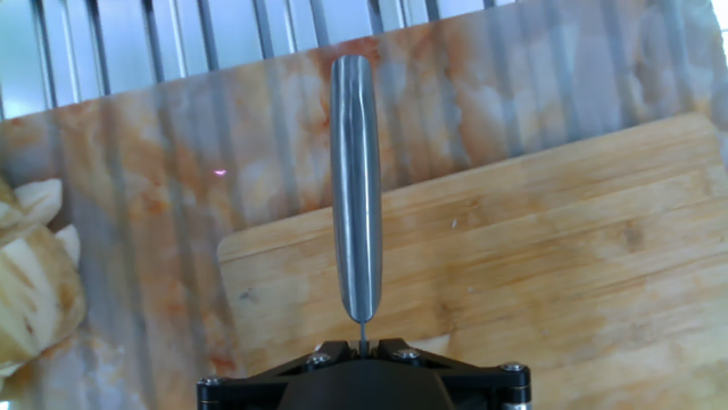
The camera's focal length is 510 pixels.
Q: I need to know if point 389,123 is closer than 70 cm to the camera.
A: yes
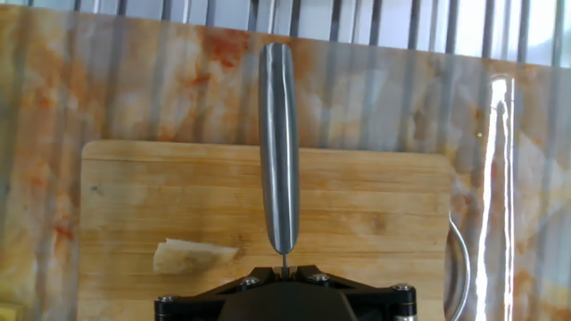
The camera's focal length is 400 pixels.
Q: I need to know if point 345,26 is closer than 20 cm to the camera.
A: no
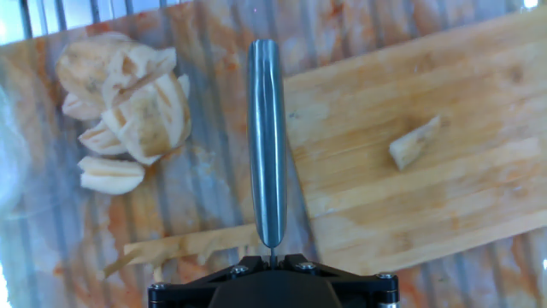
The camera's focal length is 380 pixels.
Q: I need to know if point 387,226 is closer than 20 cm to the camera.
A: no
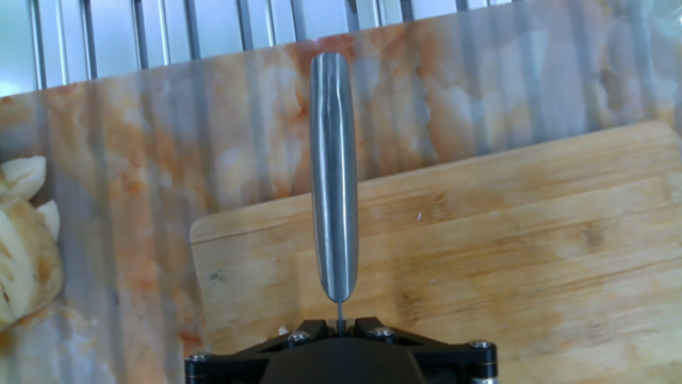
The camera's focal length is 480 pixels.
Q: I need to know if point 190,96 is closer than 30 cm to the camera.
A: no
